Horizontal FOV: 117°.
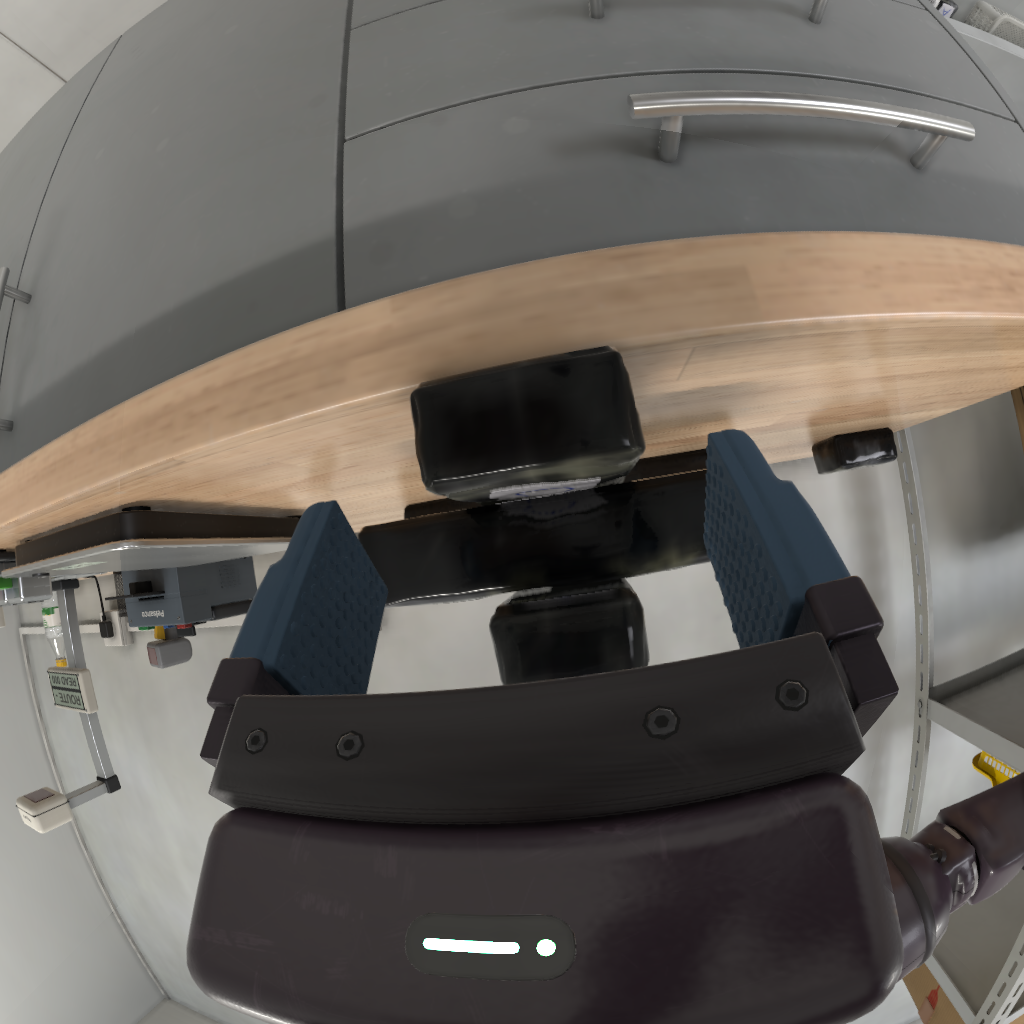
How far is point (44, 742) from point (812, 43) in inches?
86.68

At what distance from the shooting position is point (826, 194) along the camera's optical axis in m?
0.180

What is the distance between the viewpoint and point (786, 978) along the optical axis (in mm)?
29

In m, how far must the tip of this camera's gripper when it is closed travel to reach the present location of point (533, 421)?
0.036

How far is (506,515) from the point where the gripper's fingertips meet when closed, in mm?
74

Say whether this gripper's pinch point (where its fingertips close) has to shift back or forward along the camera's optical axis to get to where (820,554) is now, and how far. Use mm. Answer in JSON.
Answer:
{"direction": "back", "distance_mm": 54}

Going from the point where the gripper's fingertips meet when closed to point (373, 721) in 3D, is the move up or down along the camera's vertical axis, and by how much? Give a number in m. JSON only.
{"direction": "down", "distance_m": 0.028}

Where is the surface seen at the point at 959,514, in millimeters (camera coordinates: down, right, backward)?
(5, 817, -654)

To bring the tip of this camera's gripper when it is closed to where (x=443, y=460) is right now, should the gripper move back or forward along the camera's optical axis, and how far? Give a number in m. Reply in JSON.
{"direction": "forward", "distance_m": 0.024}

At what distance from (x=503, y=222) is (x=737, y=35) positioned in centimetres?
22.0

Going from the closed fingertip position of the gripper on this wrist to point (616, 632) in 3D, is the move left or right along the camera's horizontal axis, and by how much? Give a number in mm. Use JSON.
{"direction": "right", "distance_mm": 33}

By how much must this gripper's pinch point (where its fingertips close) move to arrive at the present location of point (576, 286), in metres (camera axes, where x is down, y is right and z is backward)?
(-0.080, 0.018, -0.027)

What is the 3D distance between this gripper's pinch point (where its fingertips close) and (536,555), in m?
0.071

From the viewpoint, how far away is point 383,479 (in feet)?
1.127

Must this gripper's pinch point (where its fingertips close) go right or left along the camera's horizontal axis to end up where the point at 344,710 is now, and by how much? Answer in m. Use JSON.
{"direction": "left", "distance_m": 0.030}

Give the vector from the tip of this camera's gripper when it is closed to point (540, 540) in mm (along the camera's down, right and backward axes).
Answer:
(9, 7, -69)

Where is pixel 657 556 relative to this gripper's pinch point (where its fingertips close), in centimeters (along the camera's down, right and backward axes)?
(1.5, 5.4, -6.3)

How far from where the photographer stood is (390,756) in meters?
0.062

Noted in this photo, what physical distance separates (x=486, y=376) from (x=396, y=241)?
0.116 meters

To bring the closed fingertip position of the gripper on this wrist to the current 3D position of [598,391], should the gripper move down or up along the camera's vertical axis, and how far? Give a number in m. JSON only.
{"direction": "up", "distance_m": 0.039}
